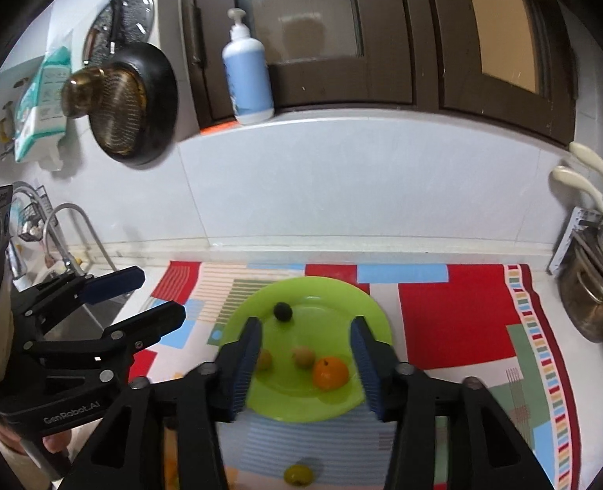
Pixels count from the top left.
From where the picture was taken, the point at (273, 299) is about 34.6 cm away.
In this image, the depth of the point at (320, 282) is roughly 36.0 cm.
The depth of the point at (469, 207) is 30.8 cm.
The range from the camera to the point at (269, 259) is 41.2 cm.
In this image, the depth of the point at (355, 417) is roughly 20.7 cm.
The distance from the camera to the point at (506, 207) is 28.8 cm.
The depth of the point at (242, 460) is 17.2 cm.
